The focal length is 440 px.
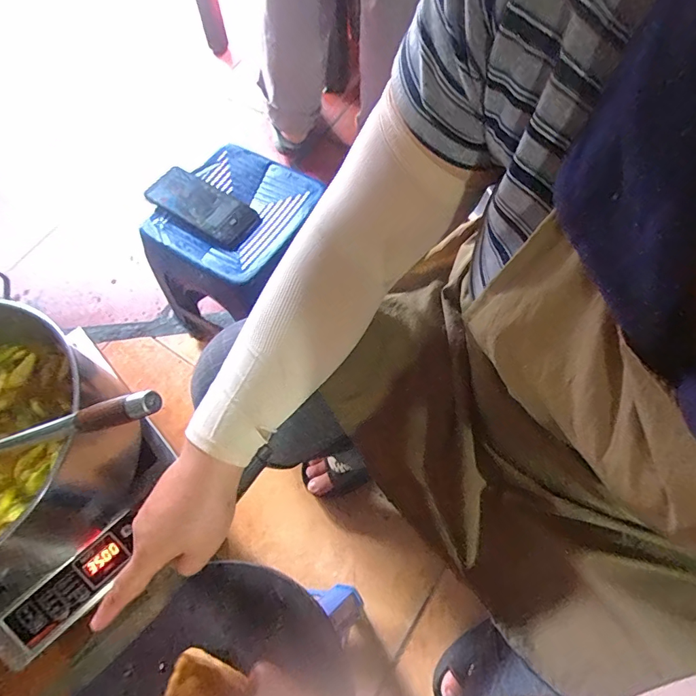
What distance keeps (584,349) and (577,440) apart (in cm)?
5.8

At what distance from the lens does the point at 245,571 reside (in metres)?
0.484

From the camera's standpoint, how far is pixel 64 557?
65.4cm

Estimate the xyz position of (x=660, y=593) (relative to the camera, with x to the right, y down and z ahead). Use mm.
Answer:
(234, 184, 330)

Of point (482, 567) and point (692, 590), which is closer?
point (692, 590)

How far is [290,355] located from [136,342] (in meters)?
0.714

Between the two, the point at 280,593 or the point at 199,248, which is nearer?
the point at 280,593

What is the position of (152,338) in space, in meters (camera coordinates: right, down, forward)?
(-0.421, -0.020, 0.946)

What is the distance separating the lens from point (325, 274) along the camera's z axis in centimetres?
34.0

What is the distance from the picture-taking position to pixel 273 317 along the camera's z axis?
35.2 centimetres

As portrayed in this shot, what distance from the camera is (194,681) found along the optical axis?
40.4 cm

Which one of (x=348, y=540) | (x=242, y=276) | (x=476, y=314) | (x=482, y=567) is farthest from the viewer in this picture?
(x=348, y=540)

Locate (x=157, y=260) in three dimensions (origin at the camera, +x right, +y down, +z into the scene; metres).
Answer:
(-0.301, -0.138, 0.693)

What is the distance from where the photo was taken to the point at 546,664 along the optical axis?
321 mm

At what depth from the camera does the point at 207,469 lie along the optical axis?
0.349 metres

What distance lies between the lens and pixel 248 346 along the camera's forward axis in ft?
1.170

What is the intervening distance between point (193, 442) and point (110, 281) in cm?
82.7

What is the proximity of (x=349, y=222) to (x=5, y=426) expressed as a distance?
0.671 meters

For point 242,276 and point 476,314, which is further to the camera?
point 242,276

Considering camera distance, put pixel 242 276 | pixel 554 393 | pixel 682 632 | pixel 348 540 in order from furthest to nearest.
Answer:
pixel 348 540
pixel 242 276
pixel 682 632
pixel 554 393

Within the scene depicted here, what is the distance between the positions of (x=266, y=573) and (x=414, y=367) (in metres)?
0.286

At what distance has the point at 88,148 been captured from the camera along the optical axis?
891mm

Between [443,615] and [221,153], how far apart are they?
0.817m
